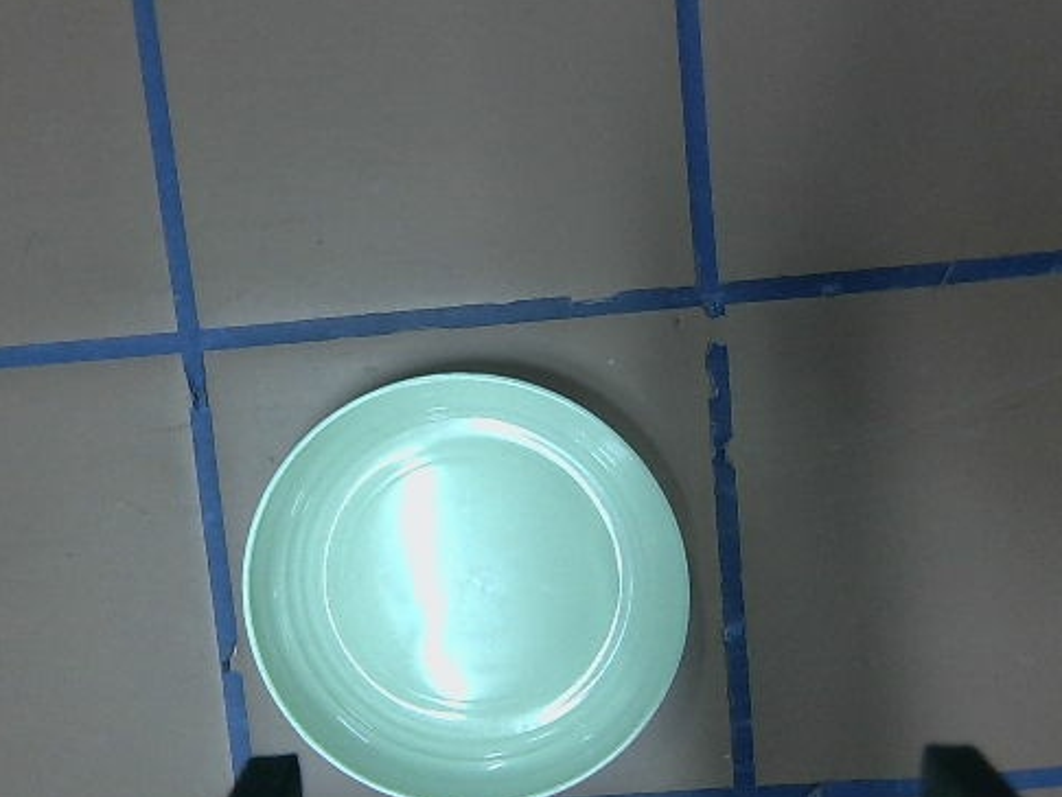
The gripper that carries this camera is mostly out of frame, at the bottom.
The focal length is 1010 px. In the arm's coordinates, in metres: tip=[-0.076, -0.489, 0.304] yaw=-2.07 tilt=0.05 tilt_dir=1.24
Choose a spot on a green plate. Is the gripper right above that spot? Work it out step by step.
Green plate: pixel (467, 587)
Spot straight below the gripper: (587, 458)
Offset right in the image ≈ -0.057 m
Offset up in the image ≈ -0.063 m
Image right, in the arm's axes = (cos(yaw), sin(yaw)) = (cos(-2.07), sin(-2.07)) = (-0.479, -0.878)
Image up, in the arm's axes = (-sin(yaw), cos(yaw)) = (0.878, -0.479)
Move = offset right * image right + offset up * image up = -0.057 * (-0.479, -0.878) + (-0.063) * (0.878, -0.479) = (-0.028, 0.080) m
Target = tip + move = (-0.076, -0.489) + (-0.028, 0.080) = (-0.104, -0.409) m
Length of the move = sqrt((-0.028)^2 + 0.080^2) = 0.085 m
Lined up (within 0.02 m)? 0.085 >= 0.02, so no
